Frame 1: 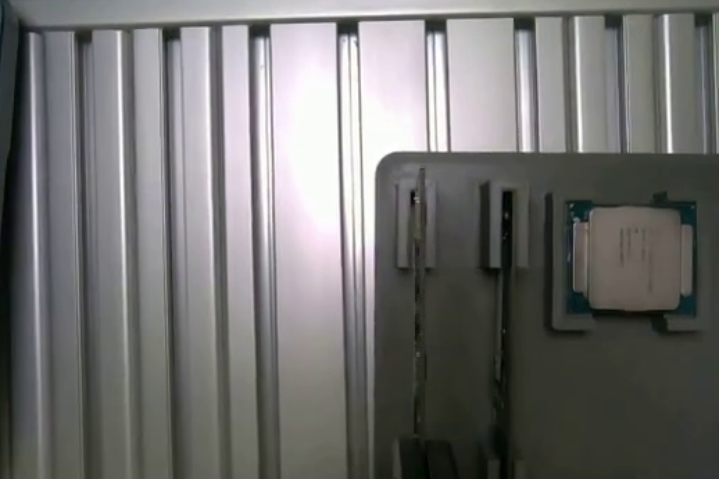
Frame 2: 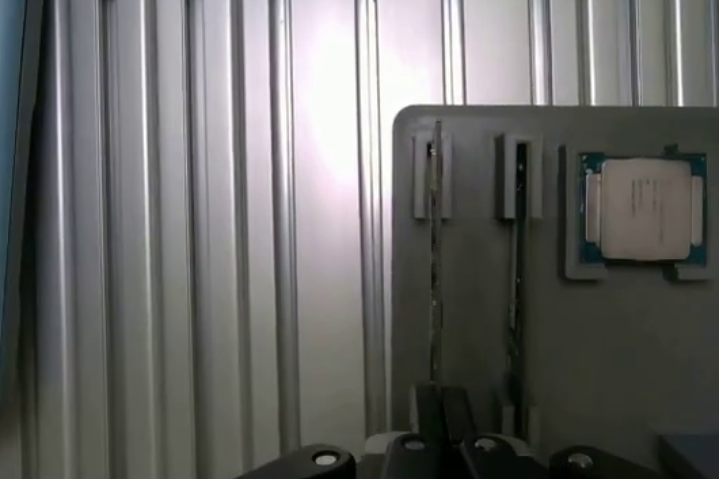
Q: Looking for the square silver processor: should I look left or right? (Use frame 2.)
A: right
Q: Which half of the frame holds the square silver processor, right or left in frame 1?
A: right
